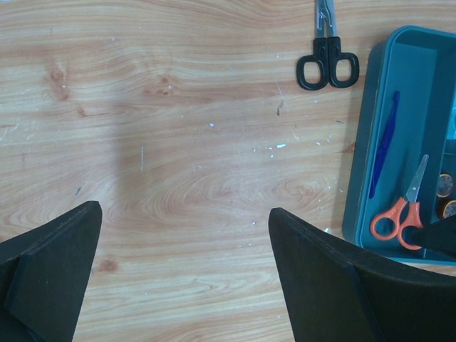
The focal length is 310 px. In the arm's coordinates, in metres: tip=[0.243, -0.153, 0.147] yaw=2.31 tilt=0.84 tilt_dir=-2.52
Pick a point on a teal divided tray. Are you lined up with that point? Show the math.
Teal divided tray: at (415, 60)
Spot straight below the gripper: (166, 188)
Error right in the image ≈ 0.245 m
Error up in the image ≈ 0.128 m
Image right, in the arm's axes = (cos(yaw), sin(yaw)) = (cos(2.31), sin(2.31)) = (-0.674, 0.739)
Image up, in the arm's axes = (-sin(yaw), cos(yaw)) = (-0.739, -0.674)
Move = error right · image right + error up · image up = 0.245 · (-0.674, 0.739) + 0.128 · (-0.739, -0.674) = (-0.260, 0.095) m
Goal = tip + move = (0.243, -0.153) + (-0.260, 0.095) = (-0.017, -0.058) m
Length of the move = √((-0.260)² + 0.095²) = 0.277 m
Lined up (within 0.02 m)? 0.277 ≥ 0.02, so no
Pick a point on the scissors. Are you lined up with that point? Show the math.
Scissors: at (327, 55)
Spot straight below the gripper: (166, 188)
Error right in the image ≈ 0.150 m
Error up in the image ≈ 0.127 m
Image right, in the arm's axes = (cos(yaw), sin(yaw)) = (cos(2.31), sin(2.31)) = (-0.674, 0.739)
Image up, in the arm's axes = (-sin(yaw), cos(yaw)) = (-0.739, -0.674)
Move = error right · image right + error up · image up = 0.150 · (-0.674, 0.739) + 0.127 · (-0.739, -0.674) = (-0.195, 0.025) m
Goal = tip + move = (0.243, -0.153) + (-0.195, 0.025) = (0.048, -0.128) m
Length of the move = √((-0.195)² + 0.025²) = 0.197 m
Lined up (within 0.02 m)? 0.197 ≥ 0.02, so no
